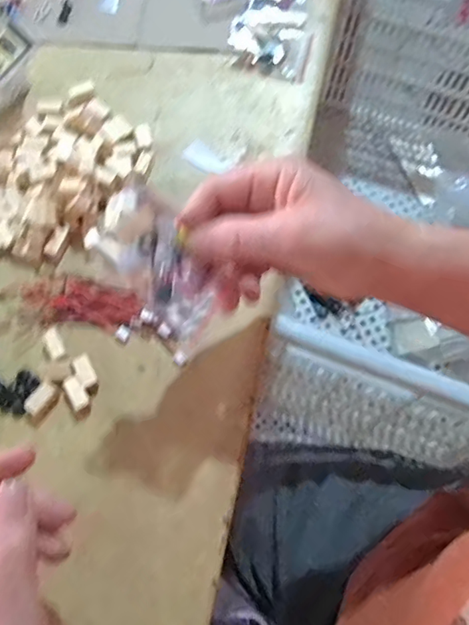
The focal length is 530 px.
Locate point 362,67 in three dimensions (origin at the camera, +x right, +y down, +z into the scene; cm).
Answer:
(21.7, -42.1, 90.1)

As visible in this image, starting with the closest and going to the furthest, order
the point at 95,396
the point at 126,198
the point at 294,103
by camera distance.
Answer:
the point at 126,198, the point at 95,396, the point at 294,103

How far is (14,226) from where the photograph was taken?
0.379 m

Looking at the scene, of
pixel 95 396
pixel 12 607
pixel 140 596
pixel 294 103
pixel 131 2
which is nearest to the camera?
pixel 12 607

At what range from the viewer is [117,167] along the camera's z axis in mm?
400

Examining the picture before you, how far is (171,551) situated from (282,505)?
9.70 inches

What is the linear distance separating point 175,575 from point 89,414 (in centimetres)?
11.0

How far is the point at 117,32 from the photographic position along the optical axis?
0.483m

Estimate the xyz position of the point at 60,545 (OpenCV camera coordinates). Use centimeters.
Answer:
(-8.6, 11.3, 25.7)

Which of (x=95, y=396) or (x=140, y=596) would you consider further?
(x=95, y=396)

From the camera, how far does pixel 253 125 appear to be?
443 mm

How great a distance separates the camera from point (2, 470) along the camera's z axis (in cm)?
24.1

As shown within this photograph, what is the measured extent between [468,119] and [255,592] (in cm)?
80.9

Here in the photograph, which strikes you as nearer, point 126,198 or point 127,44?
point 126,198

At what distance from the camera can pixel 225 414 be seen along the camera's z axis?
34.6cm

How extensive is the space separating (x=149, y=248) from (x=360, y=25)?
29.35 inches

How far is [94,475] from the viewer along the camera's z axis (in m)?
0.334

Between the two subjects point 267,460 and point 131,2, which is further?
point 267,460

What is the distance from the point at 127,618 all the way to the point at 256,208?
0.794 feet

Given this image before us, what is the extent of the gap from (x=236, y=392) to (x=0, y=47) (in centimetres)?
31.6

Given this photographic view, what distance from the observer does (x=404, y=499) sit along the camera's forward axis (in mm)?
489

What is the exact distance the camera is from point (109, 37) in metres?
0.481

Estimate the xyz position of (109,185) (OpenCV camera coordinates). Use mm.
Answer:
(-96, -97, 391)
